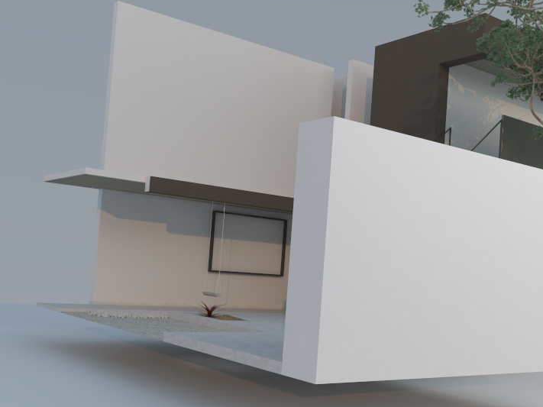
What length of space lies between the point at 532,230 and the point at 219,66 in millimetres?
8385

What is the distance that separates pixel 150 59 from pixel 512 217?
8286 mm

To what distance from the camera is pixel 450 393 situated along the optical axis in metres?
9.66

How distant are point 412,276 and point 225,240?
8.08m

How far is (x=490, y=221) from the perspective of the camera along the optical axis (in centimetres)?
736

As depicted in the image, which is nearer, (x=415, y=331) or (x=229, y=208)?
(x=415, y=331)

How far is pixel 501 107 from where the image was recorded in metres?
14.4

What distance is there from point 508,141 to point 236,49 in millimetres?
5938

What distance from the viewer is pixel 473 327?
713cm

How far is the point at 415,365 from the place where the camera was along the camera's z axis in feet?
21.6

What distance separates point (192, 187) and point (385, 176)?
5.78m

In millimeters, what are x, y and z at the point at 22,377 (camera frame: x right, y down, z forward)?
(-3161, 2208, 8390)

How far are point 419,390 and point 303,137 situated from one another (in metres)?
5.11

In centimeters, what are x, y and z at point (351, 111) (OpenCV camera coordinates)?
(182, -210, 1554)

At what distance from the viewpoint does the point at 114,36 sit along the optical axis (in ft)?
42.7

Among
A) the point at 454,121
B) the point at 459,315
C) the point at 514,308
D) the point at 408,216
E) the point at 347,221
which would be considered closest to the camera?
the point at 347,221

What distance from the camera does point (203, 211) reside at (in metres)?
14.0

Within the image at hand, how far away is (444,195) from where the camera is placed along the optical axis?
6902mm

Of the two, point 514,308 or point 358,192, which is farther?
point 514,308

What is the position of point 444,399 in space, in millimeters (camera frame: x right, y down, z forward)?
(2368, 2679, 9130)

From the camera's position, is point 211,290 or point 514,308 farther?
point 211,290

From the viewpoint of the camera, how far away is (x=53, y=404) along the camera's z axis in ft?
23.1

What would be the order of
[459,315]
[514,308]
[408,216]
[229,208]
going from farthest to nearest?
[229,208] → [514,308] → [459,315] → [408,216]
